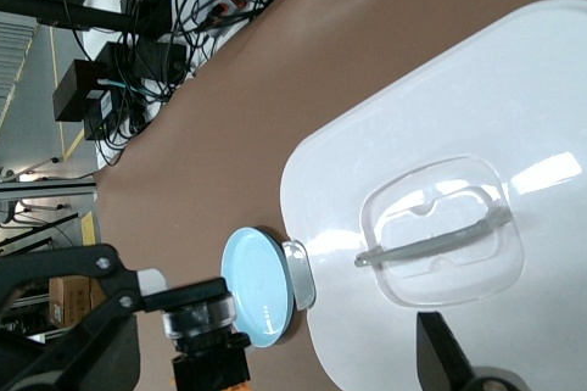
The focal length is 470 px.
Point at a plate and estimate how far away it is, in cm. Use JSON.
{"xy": [255, 275], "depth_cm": 73.2}
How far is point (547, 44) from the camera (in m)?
0.277
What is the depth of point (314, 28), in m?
0.645
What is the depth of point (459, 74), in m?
0.322
